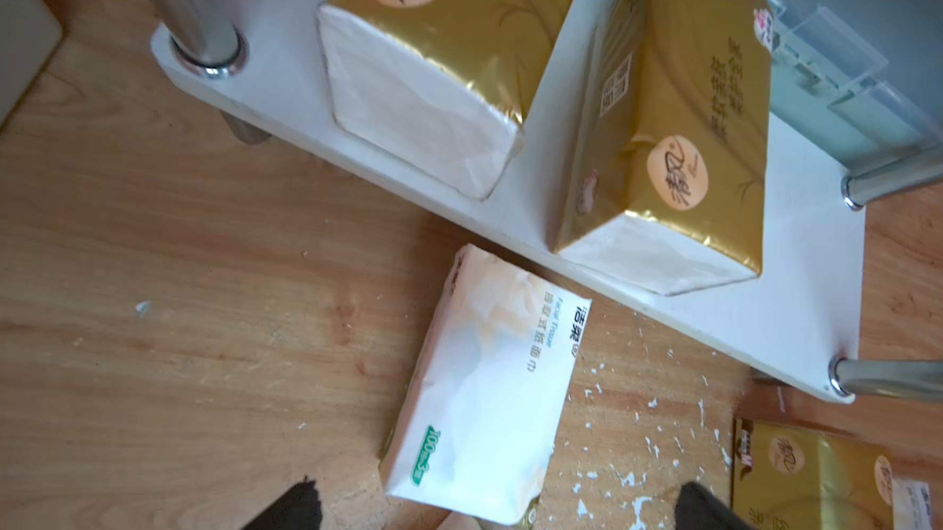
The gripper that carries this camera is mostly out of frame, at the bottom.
1. Robot, how far forward along the gripper's pointing direction is the white pack @ <470, 449> from your fingertips?
A: 7.4 cm
B: 13.2 cm
C: 4.2 cm
A
2. Could you work out how far sideways the hand needs to shift to line up with the white tray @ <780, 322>?
A: 21.8 cm left
B: 21.8 cm right
B
3. How far forward must the end effector still travel before its fingertips draw level with the white tray?
A: 17.1 cm
B: 62.1 cm
C: 32.6 cm
A
4. Which way should the end effector shift to line up with the white pack @ <470, 449>, left or right?
A: right
B: left
B
